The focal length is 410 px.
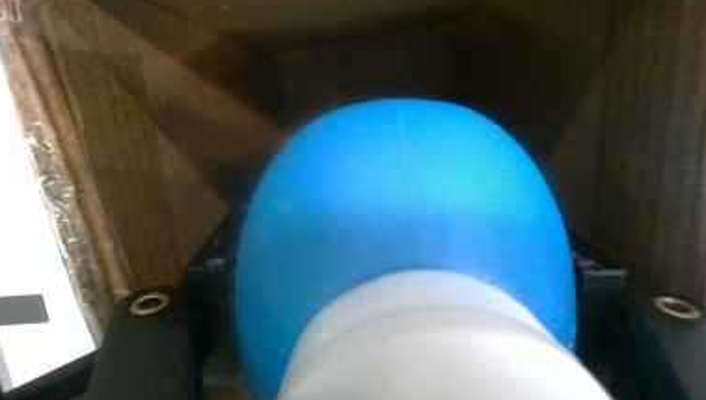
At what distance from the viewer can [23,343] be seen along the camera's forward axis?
293 mm

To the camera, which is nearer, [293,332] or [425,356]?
[425,356]

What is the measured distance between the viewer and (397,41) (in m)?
0.238

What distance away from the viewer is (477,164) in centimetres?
7.3

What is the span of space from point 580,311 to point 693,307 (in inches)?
0.68

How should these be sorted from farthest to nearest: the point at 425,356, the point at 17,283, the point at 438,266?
the point at 17,283
the point at 438,266
the point at 425,356

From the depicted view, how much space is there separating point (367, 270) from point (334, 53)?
0.655 feet

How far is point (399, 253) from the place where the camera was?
0.067 m

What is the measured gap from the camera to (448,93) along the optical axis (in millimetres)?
245

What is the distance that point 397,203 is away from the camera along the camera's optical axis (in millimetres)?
69

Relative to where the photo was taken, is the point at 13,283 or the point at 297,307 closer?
the point at 297,307

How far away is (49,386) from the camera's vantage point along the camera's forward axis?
0.063 meters

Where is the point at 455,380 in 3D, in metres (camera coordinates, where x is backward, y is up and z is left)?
(-0.044, -0.020, -0.011)

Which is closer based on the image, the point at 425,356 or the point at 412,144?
the point at 425,356

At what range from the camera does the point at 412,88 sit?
245 mm

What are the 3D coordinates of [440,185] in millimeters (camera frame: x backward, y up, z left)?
(-70, 3, -15)

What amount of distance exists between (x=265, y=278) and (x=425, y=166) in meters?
0.035

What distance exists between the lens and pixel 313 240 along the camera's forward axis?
2.74 inches

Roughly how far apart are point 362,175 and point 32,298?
32.5cm

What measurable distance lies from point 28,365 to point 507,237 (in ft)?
1.220

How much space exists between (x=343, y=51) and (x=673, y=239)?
0.198 m

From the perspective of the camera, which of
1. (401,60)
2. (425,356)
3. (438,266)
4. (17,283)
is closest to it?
(425,356)

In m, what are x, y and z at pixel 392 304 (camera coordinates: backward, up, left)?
(-0.057, -0.015, -0.005)
